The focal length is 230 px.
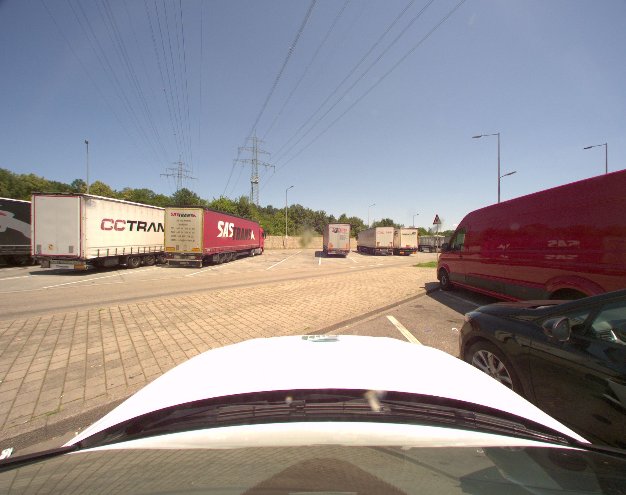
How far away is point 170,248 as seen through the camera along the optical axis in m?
15.2

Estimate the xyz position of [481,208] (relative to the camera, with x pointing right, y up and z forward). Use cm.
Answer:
(432, 97, 615)

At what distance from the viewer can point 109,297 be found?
6965 millimetres

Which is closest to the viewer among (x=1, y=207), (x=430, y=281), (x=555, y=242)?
(x=555, y=242)

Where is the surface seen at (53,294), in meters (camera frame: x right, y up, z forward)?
(-8.51, -1.56, 7.56)

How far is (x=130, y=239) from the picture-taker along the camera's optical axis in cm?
1421

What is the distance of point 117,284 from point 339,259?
18.4 meters

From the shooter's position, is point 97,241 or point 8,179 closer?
point 97,241

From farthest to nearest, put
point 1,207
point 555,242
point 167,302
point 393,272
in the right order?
point 1,207
point 393,272
point 167,302
point 555,242

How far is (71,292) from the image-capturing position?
26.2ft

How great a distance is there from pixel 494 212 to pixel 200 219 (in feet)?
48.7

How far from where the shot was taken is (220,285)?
9.02 m

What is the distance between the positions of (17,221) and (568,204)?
942 inches

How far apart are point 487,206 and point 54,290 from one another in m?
14.2

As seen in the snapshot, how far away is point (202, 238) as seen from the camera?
1494 cm

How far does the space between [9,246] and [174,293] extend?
14777mm

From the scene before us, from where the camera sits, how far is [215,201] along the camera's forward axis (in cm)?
4290

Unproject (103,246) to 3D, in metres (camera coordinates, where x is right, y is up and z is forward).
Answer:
(-11.39, -0.03, 12.47)

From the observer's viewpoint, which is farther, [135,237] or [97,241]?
[135,237]

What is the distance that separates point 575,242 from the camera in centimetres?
362

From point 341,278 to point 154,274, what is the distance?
396 inches

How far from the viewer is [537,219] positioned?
4343 millimetres

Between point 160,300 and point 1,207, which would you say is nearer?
point 160,300
